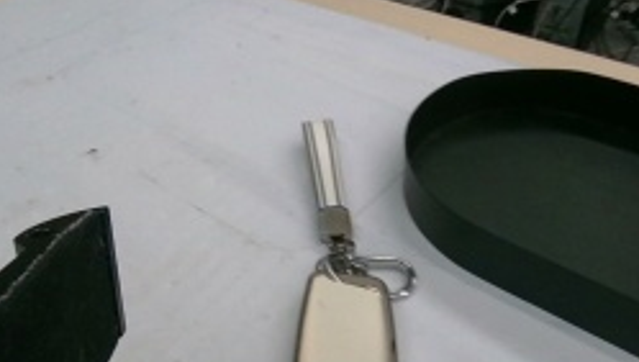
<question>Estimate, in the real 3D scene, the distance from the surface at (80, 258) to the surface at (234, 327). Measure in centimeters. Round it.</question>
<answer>17 centimeters</answer>
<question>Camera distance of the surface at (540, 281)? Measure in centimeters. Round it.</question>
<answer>23 centimeters</answer>
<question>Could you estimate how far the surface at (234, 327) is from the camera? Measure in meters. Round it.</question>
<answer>0.24 meters</answer>
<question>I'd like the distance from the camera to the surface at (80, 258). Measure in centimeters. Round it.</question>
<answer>8 centimeters</answer>
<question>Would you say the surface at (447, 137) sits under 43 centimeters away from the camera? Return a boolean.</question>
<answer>true</answer>
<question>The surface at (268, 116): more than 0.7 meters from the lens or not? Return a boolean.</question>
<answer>false</answer>
